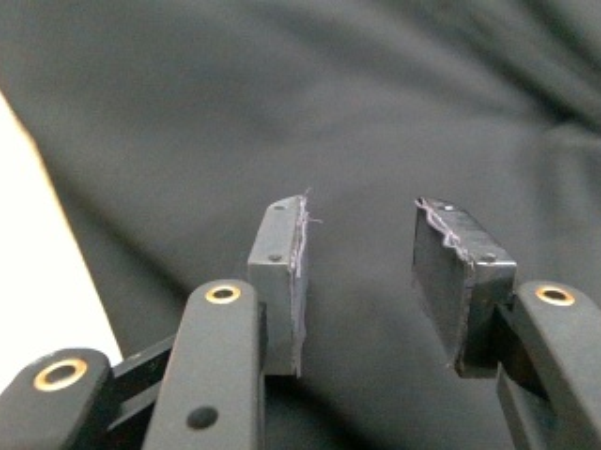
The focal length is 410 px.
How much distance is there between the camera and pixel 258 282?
0.08m

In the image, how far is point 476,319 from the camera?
0.08m

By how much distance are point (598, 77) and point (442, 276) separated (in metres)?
0.24

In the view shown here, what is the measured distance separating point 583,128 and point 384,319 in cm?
18.5

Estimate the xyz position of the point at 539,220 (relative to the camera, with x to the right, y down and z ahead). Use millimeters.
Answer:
(124, -2, 204)

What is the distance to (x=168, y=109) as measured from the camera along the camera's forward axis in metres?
0.18

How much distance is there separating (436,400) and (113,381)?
0.13m

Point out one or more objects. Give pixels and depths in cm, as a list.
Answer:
- cloth [346,113]: 20.7 cm

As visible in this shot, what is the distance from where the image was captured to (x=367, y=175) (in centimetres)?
19.5

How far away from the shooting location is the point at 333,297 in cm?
16.3

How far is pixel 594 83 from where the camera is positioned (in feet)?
0.79

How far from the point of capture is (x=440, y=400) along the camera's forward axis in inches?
5.94

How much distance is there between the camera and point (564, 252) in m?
0.20

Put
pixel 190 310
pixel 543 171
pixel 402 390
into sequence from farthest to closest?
1. pixel 543 171
2. pixel 402 390
3. pixel 190 310

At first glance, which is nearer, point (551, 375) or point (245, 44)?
point (551, 375)

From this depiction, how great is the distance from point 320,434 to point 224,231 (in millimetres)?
85

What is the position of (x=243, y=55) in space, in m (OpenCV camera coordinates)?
(-0.027, -0.080, 0.193)

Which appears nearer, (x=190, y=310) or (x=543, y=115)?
(x=190, y=310)
